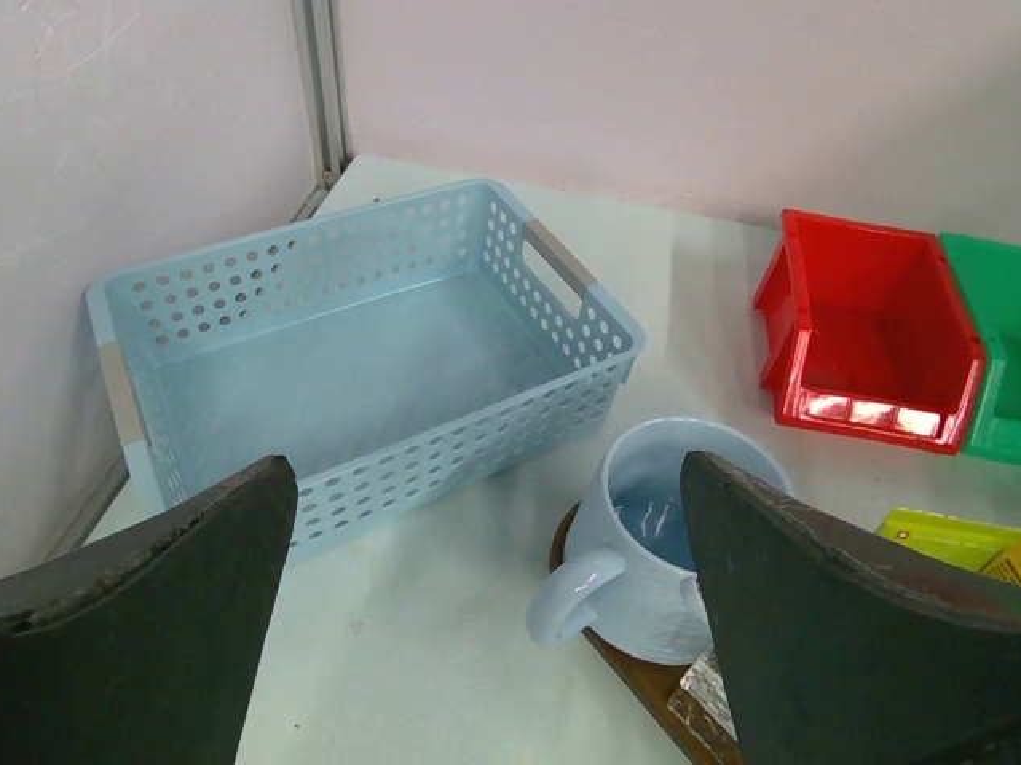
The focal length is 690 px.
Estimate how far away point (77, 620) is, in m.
0.072
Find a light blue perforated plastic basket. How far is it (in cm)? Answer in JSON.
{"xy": [359, 343], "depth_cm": 52.3}
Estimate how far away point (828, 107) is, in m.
0.588
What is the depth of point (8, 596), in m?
0.074
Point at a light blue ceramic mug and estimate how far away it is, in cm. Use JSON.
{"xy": [621, 590], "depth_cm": 31.5}
